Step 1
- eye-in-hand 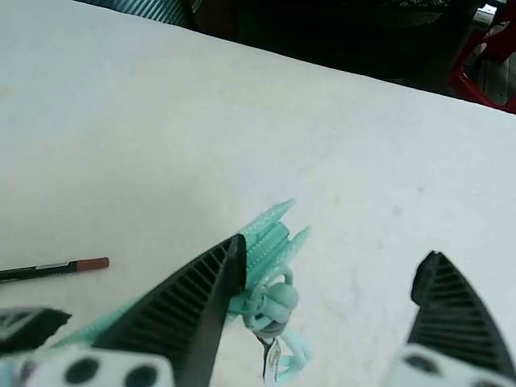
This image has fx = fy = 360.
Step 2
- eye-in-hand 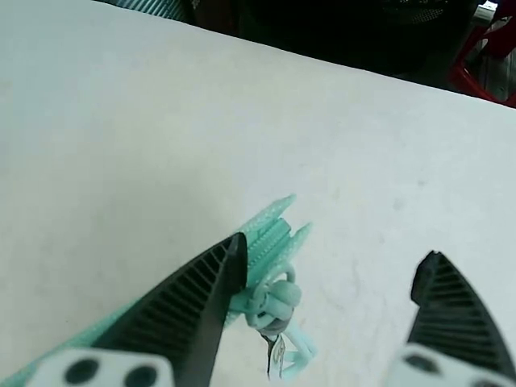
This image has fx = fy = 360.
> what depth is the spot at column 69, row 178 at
Approximately 328 millimetres.
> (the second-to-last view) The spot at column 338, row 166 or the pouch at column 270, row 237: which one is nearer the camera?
The pouch at column 270, row 237 is closest.
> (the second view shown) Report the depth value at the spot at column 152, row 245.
Roughly 313 millimetres.
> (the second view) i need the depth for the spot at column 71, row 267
Looks like 307 millimetres.
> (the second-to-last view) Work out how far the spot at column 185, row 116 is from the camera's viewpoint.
368 millimetres.
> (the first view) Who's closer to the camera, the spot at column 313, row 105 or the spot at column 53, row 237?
It's the spot at column 53, row 237.
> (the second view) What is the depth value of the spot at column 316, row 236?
The depth is 315 millimetres.
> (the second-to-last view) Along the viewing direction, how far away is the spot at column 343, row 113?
About 373 millimetres from the camera.
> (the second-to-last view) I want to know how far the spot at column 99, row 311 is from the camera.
303 millimetres from the camera.
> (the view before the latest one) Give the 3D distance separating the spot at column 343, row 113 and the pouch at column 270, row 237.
Looks like 247 millimetres.
